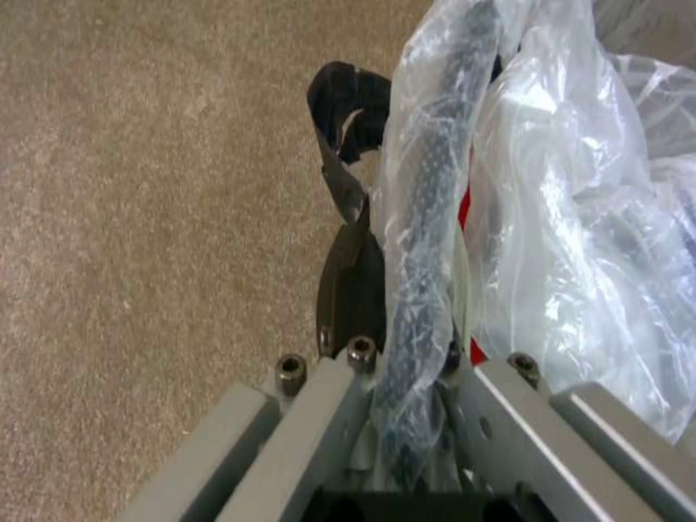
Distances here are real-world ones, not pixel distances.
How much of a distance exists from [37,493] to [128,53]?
0.324m

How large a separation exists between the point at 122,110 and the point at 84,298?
0.150 m

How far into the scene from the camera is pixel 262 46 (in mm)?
410

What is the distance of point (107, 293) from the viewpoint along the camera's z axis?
1.066ft

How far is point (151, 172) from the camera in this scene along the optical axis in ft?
1.171

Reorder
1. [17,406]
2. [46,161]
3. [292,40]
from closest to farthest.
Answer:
[17,406]
[46,161]
[292,40]

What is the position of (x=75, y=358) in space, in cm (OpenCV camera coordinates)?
(-23.8, 6.5, 30.9)

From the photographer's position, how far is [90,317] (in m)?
0.318

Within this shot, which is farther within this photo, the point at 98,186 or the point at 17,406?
the point at 98,186

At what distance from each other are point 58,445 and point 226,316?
15.5 centimetres

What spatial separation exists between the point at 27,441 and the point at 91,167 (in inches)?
7.53

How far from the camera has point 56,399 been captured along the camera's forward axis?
0.300 metres

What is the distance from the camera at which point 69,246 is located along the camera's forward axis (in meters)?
0.328

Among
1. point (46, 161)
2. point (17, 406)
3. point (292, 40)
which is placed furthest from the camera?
point (292, 40)

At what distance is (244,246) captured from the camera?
0.356m

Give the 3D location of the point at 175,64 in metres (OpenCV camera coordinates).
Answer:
(-0.186, -0.162, 0.386)

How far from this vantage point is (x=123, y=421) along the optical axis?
12.00 inches

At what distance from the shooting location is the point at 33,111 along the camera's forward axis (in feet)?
1.147

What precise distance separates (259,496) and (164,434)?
29.7 centimetres

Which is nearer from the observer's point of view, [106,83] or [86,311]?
[86,311]

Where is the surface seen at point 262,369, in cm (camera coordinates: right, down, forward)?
(-7.8, 7.6, 33.3)

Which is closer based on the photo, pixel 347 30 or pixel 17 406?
pixel 17 406

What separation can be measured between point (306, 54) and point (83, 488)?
388mm
